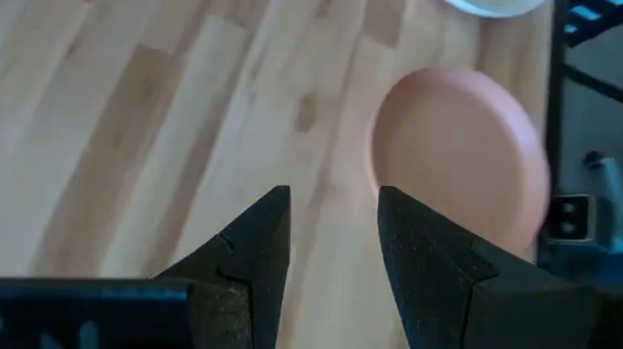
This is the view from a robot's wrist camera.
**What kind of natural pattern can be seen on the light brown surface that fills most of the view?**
Woodgrain

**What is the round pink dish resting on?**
The pink dish is resting on a wooden tabletop.

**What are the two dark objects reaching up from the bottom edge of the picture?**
Black gripper fingers

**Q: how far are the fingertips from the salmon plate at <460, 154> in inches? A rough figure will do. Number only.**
12

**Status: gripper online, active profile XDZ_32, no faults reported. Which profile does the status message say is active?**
The active profile is XDZ_32.

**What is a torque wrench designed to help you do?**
A torque wrench helps you tighten a bolt or nut to a specific torque.

